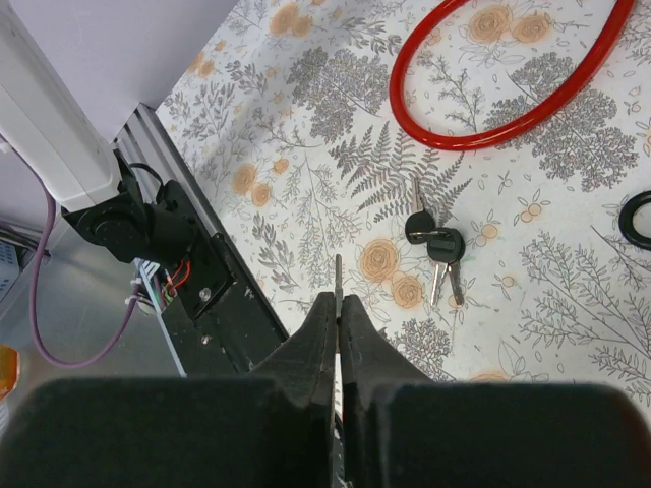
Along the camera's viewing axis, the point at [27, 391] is 65.1 cm out.
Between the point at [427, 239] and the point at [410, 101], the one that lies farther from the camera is the point at [410, 101].
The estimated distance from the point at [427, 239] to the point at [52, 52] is 58.6 cm.
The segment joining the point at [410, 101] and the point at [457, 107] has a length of 5.0 cm.
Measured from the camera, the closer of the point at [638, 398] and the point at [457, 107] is the point at [638, 398].
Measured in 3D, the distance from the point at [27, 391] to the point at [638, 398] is 74.9 cm.
